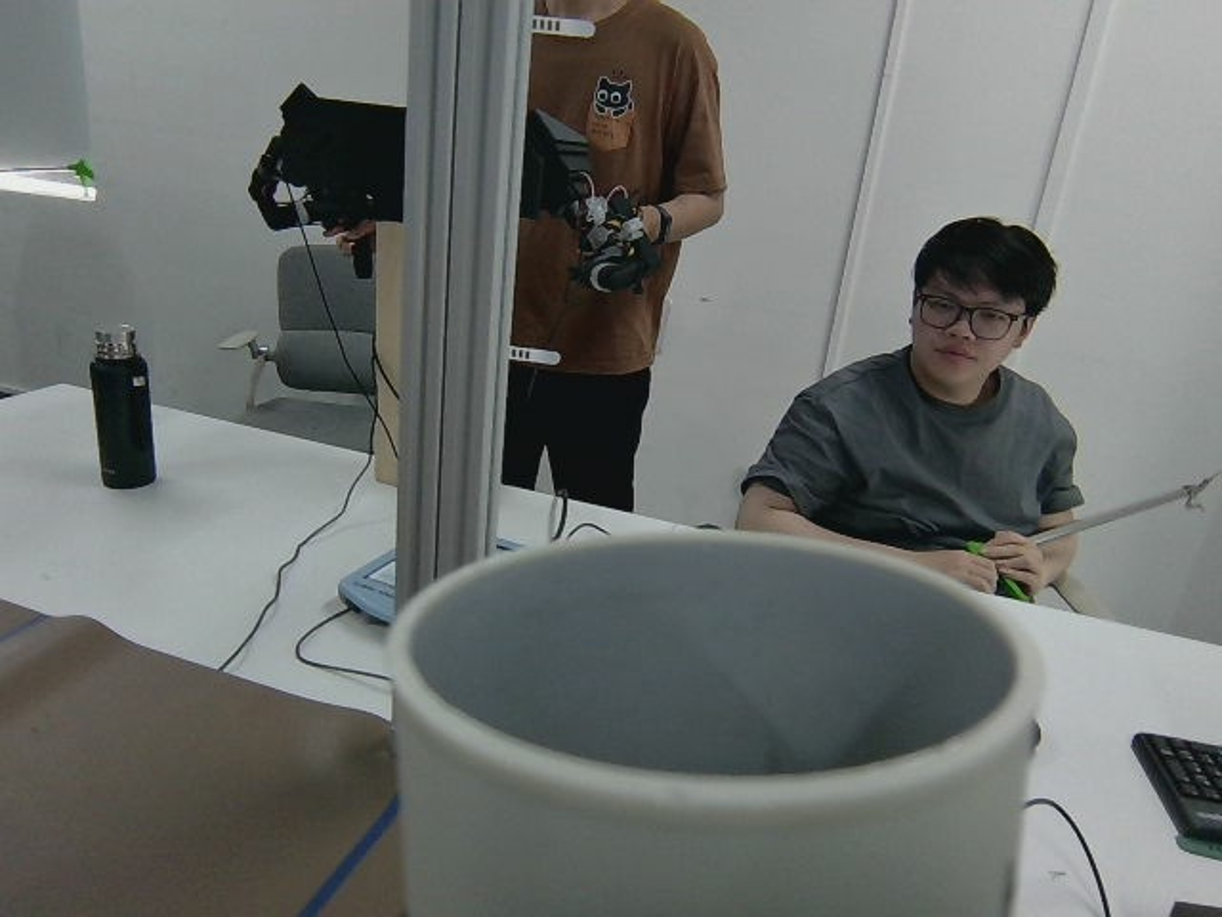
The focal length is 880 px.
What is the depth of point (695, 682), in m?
0.155
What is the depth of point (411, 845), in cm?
10.6
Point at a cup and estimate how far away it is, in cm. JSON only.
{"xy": [701, 725], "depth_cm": 15.6}
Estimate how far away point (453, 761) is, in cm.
9.5
